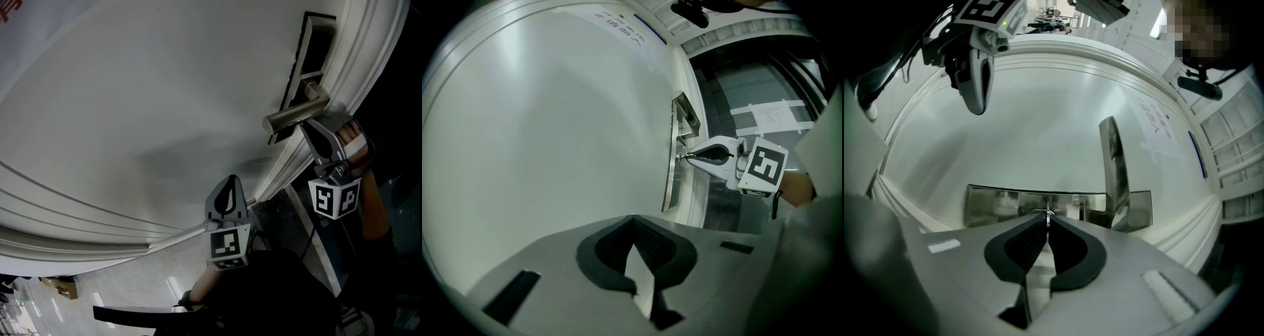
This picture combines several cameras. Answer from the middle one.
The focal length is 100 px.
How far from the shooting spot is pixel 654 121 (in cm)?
19.3

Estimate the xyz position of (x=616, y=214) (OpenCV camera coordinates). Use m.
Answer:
(-0.021, 0.067, 0.132)

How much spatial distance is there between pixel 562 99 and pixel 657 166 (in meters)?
0.186

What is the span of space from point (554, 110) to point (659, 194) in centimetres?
21.6

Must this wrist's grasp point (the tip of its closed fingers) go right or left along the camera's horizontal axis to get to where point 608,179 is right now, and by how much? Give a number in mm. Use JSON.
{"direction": "left", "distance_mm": 39}

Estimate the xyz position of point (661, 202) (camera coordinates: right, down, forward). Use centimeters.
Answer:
(6.3, 7.4, 20.0)

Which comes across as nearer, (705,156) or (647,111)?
(647,111)

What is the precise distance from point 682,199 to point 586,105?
0.292m

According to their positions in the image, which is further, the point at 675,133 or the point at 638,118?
the point at 675,133

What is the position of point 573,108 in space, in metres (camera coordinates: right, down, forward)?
(-0.068, -0.069, 0.097)

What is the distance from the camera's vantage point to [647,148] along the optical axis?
0.574 ft

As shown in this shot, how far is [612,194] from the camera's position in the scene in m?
0.129

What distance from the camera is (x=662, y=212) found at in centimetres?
20.5

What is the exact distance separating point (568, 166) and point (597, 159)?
35mm

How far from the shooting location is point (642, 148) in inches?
6.60

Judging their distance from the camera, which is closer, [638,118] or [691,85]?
[638,118]

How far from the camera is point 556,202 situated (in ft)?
0.279

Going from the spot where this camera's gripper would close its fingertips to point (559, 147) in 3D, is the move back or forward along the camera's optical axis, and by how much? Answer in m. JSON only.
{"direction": "back", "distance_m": 0.021}

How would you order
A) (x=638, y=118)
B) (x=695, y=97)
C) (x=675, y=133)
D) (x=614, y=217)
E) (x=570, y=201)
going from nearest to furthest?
(x=570, y=201), (x=614, y=217), (x=638, y=118), (x=675, y=133), (x=695, y=97)

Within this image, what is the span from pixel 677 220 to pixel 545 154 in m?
0.308

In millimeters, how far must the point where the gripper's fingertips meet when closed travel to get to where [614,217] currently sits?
36

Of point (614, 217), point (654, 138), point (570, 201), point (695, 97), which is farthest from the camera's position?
point (695, 97)

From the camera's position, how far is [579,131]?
10.3cm

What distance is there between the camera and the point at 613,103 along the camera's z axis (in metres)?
0.131

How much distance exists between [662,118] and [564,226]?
0.269 m

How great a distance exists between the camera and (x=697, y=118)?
0.579ft

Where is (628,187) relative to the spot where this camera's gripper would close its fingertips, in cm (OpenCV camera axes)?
(-1.3, -2.4, 3.7)
